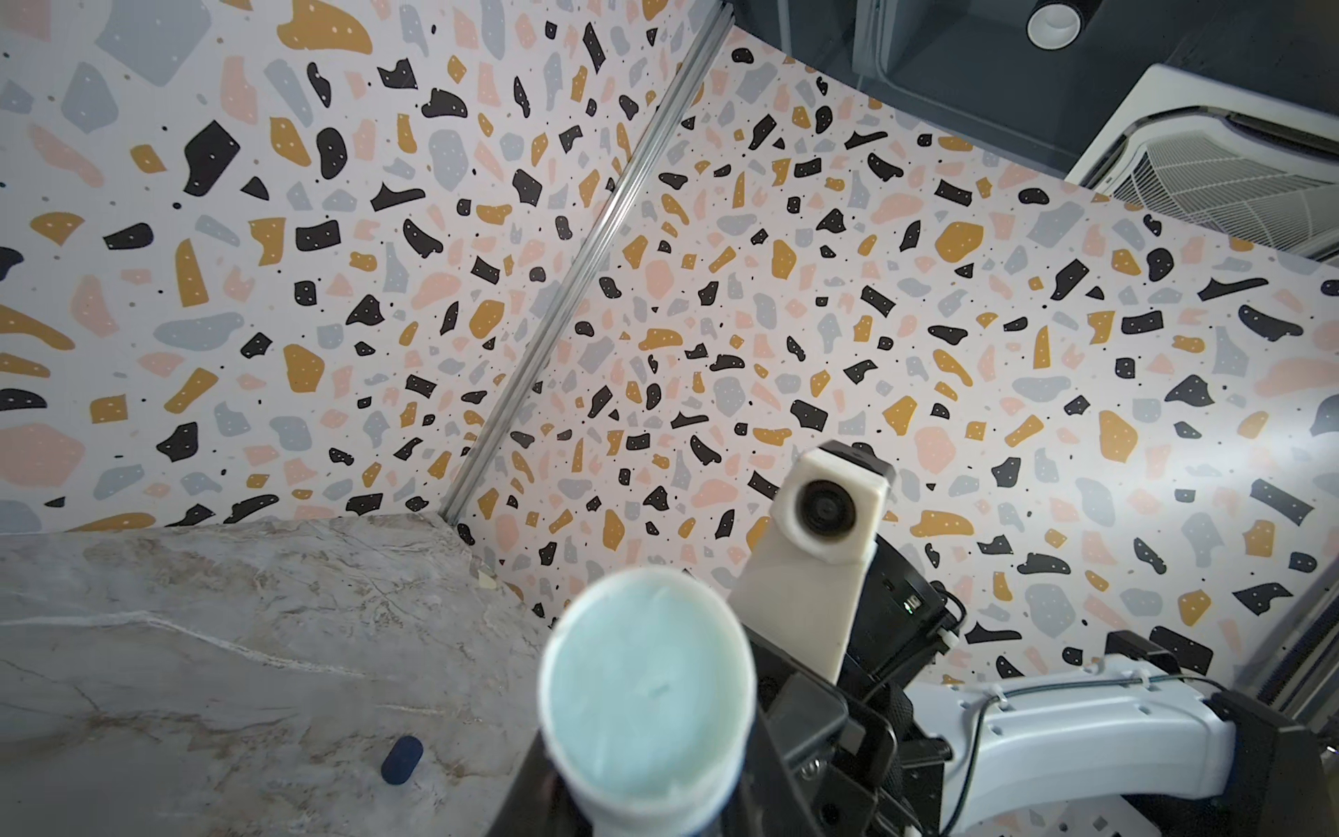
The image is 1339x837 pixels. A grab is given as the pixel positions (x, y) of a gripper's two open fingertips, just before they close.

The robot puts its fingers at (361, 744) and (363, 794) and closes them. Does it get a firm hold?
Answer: No

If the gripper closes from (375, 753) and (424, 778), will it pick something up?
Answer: Yes

